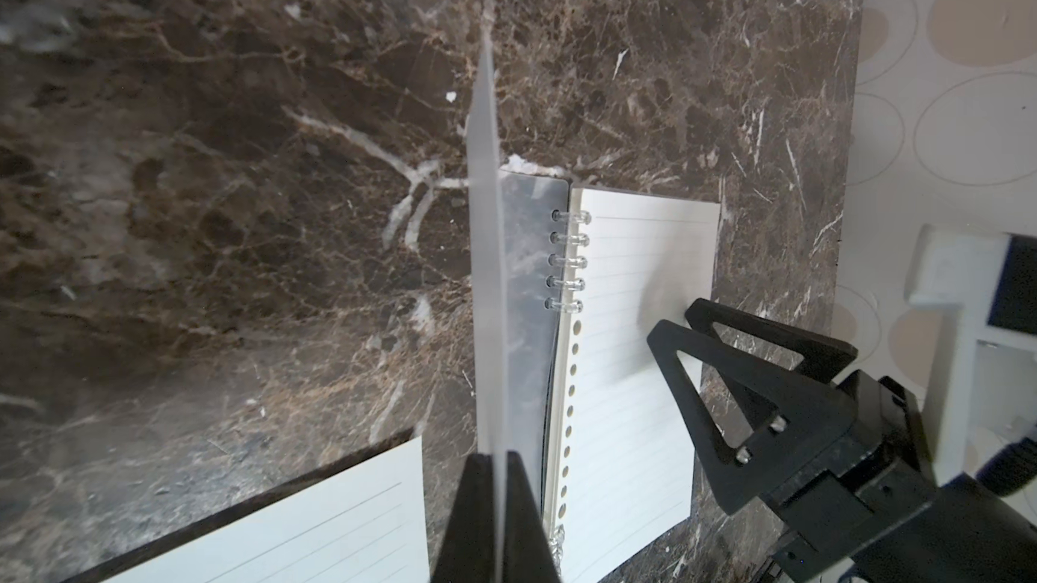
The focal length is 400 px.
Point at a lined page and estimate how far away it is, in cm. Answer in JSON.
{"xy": [620, 497], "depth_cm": 24.1}
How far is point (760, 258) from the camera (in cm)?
33.1
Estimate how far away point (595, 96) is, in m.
0.194
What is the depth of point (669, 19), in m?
0.222
